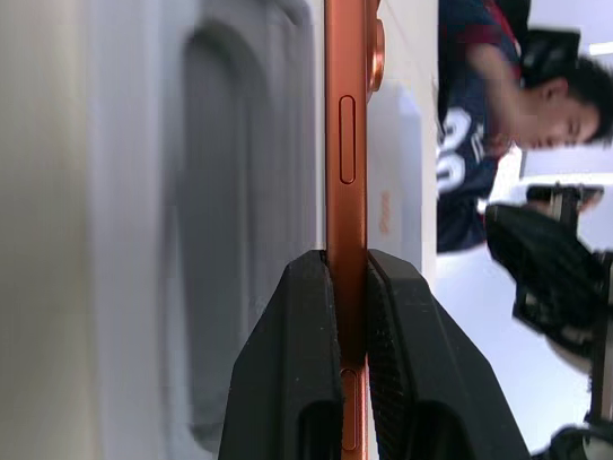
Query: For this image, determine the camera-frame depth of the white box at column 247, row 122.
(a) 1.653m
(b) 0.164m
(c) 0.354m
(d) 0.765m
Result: b
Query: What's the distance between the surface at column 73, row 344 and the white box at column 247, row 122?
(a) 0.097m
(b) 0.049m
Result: a
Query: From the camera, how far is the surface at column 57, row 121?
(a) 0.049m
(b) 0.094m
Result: b
